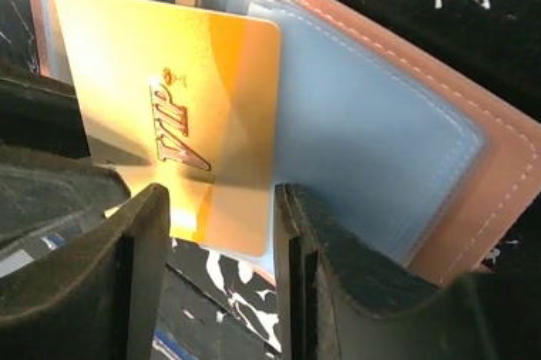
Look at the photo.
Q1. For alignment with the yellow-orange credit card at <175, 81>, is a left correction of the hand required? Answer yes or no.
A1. Yes

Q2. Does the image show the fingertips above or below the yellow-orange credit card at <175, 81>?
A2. Below

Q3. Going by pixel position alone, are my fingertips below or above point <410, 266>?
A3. Above

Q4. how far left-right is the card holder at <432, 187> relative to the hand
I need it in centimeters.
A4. Right 4.5 centimeters

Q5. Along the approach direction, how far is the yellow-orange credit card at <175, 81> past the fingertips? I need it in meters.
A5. Roughly 0.014 meters

